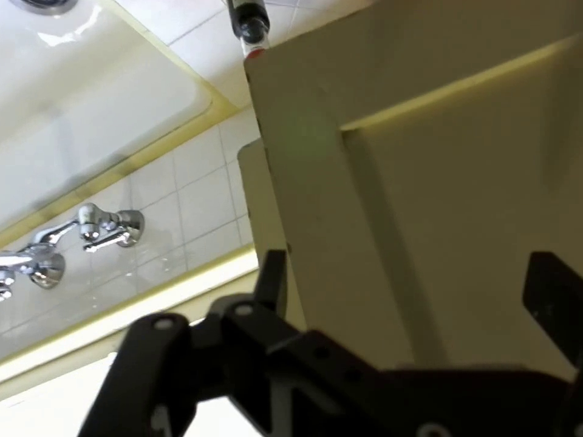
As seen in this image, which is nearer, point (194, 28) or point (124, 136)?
point (194, 28)

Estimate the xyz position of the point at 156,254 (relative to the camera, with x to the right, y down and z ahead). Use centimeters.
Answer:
(-23.1, 6.3, 78.7)

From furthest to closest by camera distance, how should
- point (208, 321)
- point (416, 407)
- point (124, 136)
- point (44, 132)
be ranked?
point (44, 132) > point (124, 136) > point (208, 321) > point (416, 407)

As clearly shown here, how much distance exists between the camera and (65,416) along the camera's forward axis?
867 mm

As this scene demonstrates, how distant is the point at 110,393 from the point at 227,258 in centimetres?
63.1

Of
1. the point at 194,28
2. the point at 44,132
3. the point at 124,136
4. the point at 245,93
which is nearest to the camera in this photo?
the point at 194,28

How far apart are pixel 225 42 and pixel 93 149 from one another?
1.217 feet

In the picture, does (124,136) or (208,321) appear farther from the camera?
(124,136)

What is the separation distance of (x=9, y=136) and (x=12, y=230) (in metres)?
0.196

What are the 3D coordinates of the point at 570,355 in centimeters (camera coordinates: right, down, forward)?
(8.2, 4.1, 12.7)

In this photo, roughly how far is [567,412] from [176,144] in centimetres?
82.9

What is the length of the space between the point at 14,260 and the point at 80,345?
9.51 inches

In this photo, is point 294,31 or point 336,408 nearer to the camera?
point 336,408

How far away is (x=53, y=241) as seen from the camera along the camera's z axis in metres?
0.784

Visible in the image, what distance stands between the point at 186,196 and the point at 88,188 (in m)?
0.245

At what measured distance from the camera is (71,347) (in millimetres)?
880

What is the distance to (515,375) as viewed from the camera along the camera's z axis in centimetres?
9.2

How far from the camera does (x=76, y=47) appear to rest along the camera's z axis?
0.813 meters

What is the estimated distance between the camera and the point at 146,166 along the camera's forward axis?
86.6 cm

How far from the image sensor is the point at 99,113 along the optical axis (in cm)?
88.2

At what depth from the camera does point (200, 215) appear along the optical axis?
2.516ft

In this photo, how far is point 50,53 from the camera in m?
0.812

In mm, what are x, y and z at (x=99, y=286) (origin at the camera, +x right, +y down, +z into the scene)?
(-343, 122, 826)
